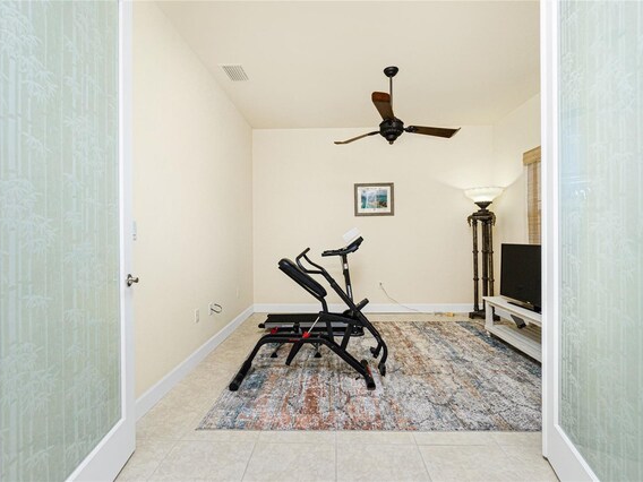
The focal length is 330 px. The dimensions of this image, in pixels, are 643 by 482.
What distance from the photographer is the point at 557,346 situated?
4.72ft

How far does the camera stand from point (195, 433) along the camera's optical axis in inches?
70.5

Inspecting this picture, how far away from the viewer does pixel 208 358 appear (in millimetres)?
2985

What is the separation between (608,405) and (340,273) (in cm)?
378

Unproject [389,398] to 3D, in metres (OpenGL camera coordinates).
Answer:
(0.45, -1.04, -2.16)

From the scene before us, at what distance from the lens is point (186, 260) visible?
2.72m

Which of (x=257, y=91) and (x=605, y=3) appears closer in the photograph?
(x=605, y=3)

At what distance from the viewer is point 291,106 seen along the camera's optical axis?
406cm

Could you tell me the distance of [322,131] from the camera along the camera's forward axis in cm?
486

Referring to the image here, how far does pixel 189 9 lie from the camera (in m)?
2.34

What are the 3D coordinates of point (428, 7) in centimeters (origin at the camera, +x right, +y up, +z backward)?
(75, 164, -230)

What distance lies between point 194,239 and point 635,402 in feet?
9.34

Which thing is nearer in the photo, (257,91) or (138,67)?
(138,67)

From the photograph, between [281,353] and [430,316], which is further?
[430,316]

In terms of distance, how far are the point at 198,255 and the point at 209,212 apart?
51 cm

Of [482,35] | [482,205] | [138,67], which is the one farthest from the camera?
[482,205]

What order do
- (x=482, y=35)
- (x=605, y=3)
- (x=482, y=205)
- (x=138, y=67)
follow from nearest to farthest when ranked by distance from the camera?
(x=605, y=3)
(x=138, y=67)
(x=482, y=35)
(x=482, y=205)

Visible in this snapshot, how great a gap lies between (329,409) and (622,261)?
5.41 ft

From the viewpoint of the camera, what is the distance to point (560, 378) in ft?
4.70

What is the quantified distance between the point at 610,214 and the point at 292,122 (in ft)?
13.5

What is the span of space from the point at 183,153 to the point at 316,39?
141 centimetres

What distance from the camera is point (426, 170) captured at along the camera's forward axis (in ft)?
15.7

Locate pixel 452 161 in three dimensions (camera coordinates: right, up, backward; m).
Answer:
(1.91, 1.17, -4.78)
